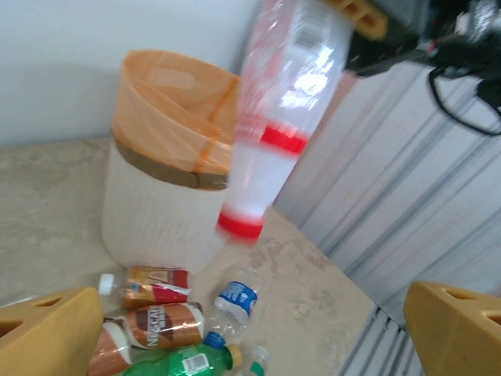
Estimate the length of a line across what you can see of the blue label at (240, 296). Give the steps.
True size ~ 5.5 cm
Endpoints: (226, 286), (253, 305)
Size in the image = sqrt((253 - 226)**2 + (305 - 286)**2) = 33 px
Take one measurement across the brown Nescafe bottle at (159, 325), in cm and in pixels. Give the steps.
True size ~ 5.4 cm
Endpoints: (158, 305), (162, 347)
Size in the image = sqrt((162 - 158)**2 + (347 - 305)**2) = 42 px
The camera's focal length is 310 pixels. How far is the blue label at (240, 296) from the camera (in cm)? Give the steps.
Depth = focal length * true size / size in the image = 310 * 5.5 / 33 = 51.7 cm
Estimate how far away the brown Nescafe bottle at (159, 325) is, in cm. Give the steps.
Depth = focal length * true size / size in the image = 310 * 5.4 / 42 = 39.9 cm
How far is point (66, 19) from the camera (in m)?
0.532
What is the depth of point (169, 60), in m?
0.490
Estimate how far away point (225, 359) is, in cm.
42.0
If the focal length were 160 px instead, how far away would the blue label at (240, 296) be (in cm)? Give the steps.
Depth = focal length * true size / size in the image = 160 * 5.5 / 33 = 26.7 cm
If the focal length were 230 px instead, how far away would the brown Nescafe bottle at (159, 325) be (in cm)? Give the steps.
Depth = focal length * true size / size in the image = 230 * 5.4 / 42 = 29.6 cm
